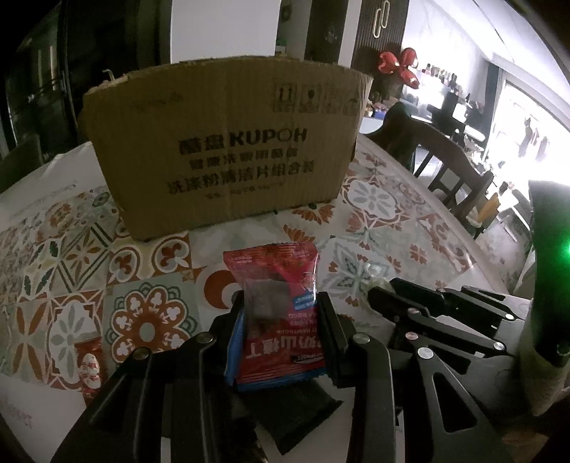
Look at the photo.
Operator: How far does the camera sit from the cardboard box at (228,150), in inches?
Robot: about 6 in
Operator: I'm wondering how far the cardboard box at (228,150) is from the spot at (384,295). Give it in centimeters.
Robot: about 16 cm
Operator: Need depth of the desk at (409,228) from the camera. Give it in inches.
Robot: about 9 in
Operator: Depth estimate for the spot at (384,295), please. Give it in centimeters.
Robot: about 14 cm
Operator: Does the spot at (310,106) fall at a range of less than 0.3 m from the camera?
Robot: yes
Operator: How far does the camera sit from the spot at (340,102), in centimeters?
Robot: about 15 cm
